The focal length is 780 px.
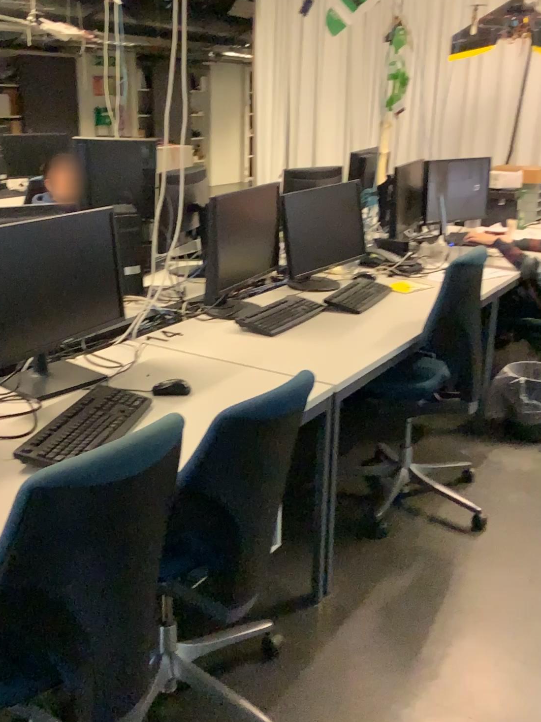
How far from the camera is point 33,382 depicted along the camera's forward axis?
2191 mm

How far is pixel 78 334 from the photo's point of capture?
2.35 m

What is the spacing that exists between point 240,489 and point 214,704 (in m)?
0.72

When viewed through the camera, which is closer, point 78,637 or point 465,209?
point 78,637

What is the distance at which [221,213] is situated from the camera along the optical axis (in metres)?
2.88

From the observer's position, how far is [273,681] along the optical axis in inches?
85.7

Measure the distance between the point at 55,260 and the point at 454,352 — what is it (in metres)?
1.45

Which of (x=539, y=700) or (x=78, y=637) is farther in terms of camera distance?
(x=539, y=700)

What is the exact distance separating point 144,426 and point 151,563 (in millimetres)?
269

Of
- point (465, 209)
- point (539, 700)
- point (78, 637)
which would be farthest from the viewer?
point (465, 209)

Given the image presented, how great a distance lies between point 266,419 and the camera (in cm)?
163

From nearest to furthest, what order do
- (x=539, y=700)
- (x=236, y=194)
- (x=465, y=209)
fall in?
(x=539, y=700) → (x=236, y=194) → (x=465, y=209)

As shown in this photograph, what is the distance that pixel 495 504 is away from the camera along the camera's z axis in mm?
3162

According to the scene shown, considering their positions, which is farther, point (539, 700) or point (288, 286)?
point (288, 286)

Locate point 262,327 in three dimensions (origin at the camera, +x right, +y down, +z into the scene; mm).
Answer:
(-29, -122, 2834)

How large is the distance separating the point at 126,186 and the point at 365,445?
1536mm

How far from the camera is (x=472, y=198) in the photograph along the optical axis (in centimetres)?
470

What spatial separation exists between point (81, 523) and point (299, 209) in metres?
2.33

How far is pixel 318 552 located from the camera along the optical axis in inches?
99.2

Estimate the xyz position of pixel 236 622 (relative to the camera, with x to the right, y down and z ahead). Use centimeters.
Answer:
(-10, 76, 229)

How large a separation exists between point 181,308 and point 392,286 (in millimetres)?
974

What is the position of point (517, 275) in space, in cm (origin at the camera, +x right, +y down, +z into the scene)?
(128, -44, 409)

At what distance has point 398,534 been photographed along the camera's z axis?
2919 mm
